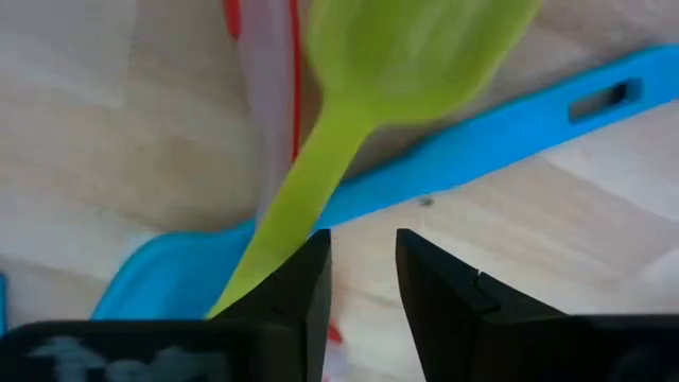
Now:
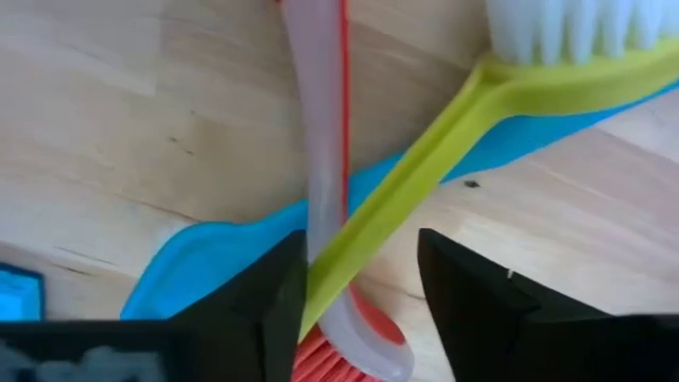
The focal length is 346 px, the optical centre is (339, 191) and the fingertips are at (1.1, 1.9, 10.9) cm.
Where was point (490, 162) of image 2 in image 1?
[442, 184]
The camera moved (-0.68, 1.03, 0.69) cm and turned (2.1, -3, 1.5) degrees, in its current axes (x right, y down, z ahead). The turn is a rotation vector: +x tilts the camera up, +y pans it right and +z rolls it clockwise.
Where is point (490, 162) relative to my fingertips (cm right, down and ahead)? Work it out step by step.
Match in image 1: (442, 184)
Lens distortion: small
Corrected for the turn = (442, 184) rotated by (-2.1, 3, -1.5) degrees = (462, 194)
Parallax in y = 194 - 162 = 32 px
Pixels from centre = 194 - 191 = 3 px
Depth = (focal length × move down - pixels from centre × move ahead) / parallax = (346 × 1.03 - 3 × 0.69) / 32 = (356.38 - 2.07) / 32 = 354.31 / 32 = 11.1 cm
Right of the camera = (x - centre x) × depth / focal length = (490 - 339) × 11.1 / 346 = 4.8 cm
Down from the camera = (y - centre y) × depth / focal length = (162 - 191) × 11.1 / 346 = -0.9 cm
Offset = (right, down, depth) - fingertips = (4.8, -0.9, 11.1) - (1.1, 1.9, 10.9) = (3.7, -2.8, 0.2) cm
Would the fingertips close on that exact spot? no
